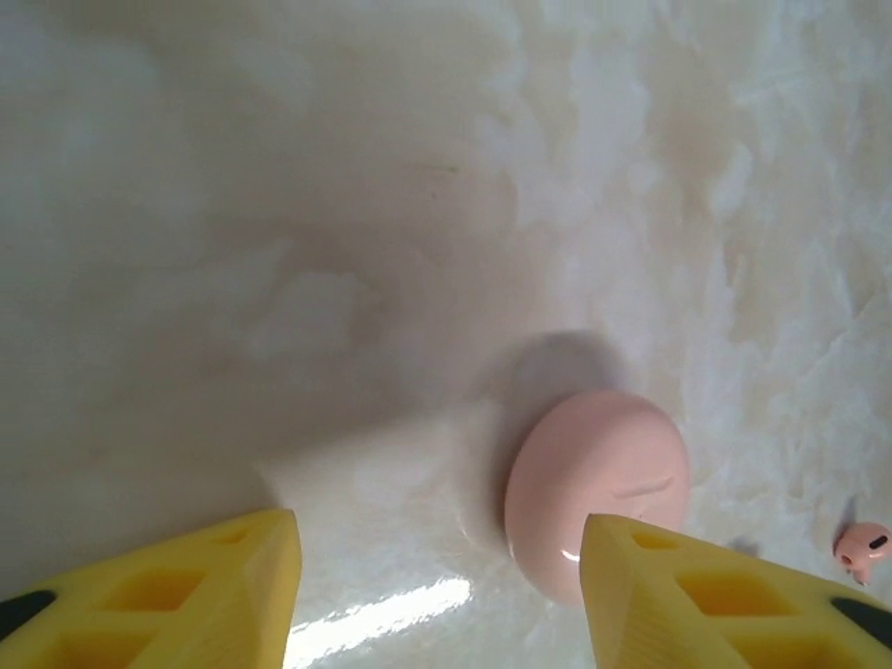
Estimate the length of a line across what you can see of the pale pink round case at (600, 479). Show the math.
Real size ≈ 4.7 cm
Edge pixels: (509, 548), (673, 425)
Size in pixels = √((673 - 509)² + (548 - 425)²) = 205 px
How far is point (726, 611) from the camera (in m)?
0.07
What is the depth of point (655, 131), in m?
0.14
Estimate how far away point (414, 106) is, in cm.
10.2
